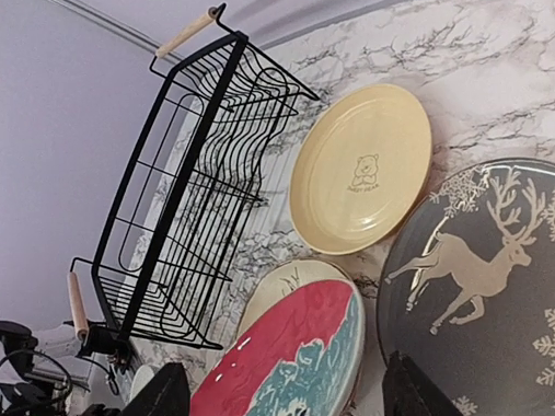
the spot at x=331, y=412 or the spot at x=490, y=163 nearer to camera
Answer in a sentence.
The spot at x=331, y=412 is nearer the lens.
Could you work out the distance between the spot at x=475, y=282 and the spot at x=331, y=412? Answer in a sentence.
That's roughly 6.8 inches.
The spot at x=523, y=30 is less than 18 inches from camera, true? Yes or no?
Yes.
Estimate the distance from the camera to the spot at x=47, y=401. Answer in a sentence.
Its depth is about 12.8 inches.
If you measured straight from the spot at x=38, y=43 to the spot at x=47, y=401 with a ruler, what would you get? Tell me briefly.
Roughly 36.2 inches.
